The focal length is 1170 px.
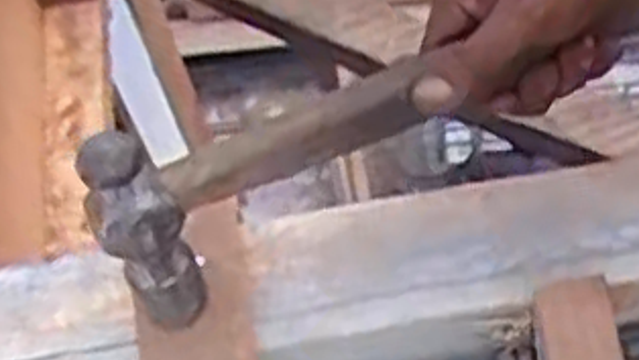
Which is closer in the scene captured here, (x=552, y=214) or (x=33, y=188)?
(x=552, y=214)

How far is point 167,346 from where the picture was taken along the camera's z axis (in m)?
0.532

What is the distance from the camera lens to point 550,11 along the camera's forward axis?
0.510 m

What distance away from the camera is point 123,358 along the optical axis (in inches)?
21.86

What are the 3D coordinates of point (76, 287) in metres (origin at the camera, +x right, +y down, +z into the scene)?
(-0.117, 0.053, 0.579)

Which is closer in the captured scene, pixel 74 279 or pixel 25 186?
pixel 74 279

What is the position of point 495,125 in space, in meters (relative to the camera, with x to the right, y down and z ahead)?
(0.084, -0.026, 0.557)

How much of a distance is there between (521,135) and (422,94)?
78 millimetres

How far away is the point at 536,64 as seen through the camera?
1.789ft

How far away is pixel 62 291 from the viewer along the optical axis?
57.9 cm

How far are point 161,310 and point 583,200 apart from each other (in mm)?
209

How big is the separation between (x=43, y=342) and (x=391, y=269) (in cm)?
16.7

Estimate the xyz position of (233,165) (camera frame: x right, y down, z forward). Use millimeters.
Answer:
(-36, -6, 506)

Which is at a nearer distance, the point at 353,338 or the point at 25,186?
the point at 353,338

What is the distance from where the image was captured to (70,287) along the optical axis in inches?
22.82

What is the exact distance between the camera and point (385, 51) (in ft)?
3.672

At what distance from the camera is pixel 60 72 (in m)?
1.137

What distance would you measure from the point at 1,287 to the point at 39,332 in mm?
36

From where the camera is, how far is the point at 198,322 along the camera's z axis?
536 millimetres

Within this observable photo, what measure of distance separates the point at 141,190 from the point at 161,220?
0.66 inches
